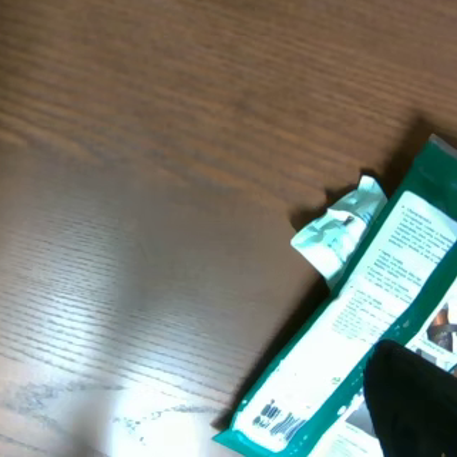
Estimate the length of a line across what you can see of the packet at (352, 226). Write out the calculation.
Real span ~ 7.6 cm
Opposite edges: (312, 263), (385, 197)
Span in pixels = sqrt((385 - 312)**2 + (263 - 197)**2) = 98 px
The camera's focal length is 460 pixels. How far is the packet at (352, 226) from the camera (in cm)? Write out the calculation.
Distance from the camera = focal length * real span / span in pixels = 460 * 7.6 / 98 = 35.7 cm
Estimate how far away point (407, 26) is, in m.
0.36
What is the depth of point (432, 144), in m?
0.34
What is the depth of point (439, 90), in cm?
36.5
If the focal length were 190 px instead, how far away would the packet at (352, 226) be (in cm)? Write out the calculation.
Distance from the camera = focal length * real span / span in pixels = 190 * 7.6 / 98 = 14.7 cm
